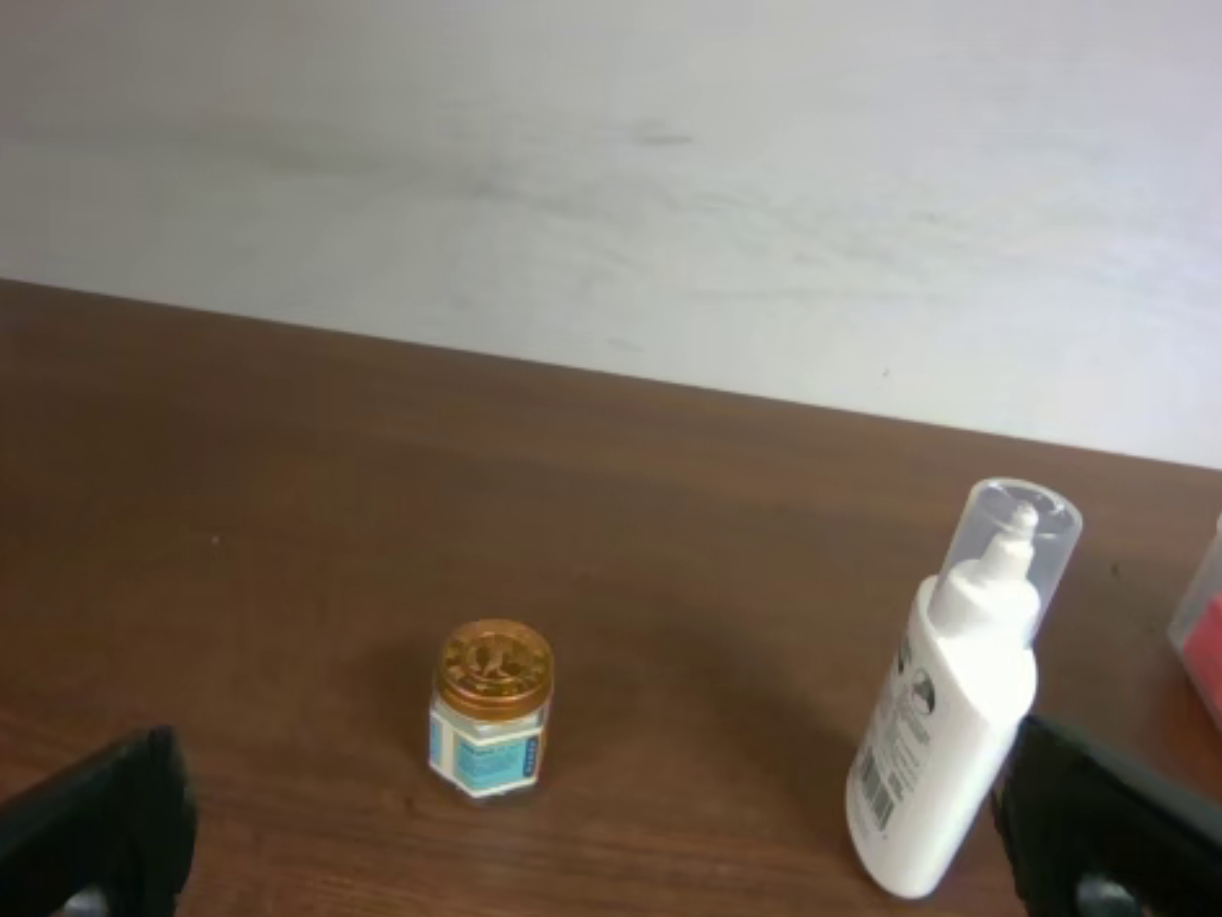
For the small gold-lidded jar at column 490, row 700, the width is 3.7 cm.
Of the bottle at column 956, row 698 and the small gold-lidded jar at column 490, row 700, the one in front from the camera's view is the bottle.
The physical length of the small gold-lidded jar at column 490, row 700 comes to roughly 6.0 cm.
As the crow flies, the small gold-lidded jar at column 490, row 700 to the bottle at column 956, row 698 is 13.9 cm.
